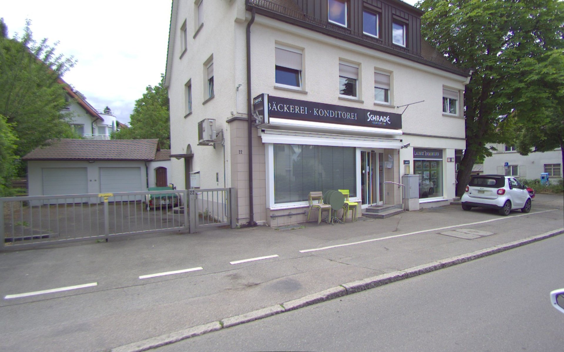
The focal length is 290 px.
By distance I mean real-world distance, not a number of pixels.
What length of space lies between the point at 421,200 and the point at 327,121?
21.7ft

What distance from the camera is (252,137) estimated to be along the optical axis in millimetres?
8757

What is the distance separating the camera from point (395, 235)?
731 centimetres

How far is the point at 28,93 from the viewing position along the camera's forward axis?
11.3 meters

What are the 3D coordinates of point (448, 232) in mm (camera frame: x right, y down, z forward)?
(4374, 1397, 7677)

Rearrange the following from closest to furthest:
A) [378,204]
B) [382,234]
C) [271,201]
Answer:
[382,234] < [271,201] < [378,204]

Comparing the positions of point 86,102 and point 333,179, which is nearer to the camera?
point 333,179

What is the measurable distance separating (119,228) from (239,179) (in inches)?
147

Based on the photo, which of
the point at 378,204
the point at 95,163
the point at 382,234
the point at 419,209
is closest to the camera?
the point at 382,234

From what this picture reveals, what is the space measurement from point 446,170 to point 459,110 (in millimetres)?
3399

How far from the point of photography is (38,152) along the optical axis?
1599 cm

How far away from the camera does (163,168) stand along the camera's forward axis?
1702 cm

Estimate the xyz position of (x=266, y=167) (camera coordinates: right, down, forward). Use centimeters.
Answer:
(-53, -30, 885)

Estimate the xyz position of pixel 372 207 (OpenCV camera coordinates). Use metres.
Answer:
(3.38, 1.08, 11.09)

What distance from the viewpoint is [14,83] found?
11.1 metres

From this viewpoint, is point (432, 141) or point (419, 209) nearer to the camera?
point (419, 209)

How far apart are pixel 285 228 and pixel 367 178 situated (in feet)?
16.8

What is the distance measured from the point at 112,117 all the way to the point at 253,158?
2748cm

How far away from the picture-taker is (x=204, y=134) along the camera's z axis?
9.04 m

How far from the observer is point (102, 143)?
18.6m

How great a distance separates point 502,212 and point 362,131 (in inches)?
248

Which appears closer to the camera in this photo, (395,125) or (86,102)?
(395,125)

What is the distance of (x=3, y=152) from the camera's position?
7.15 meters
